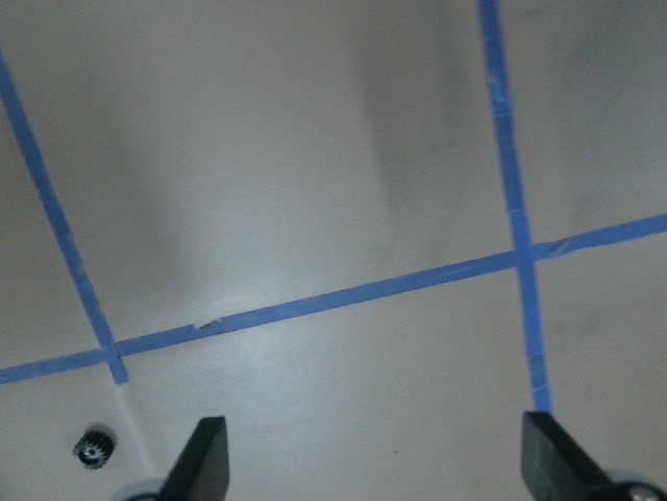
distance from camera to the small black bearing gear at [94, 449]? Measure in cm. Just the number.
30.7

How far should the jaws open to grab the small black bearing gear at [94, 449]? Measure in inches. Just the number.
1.0

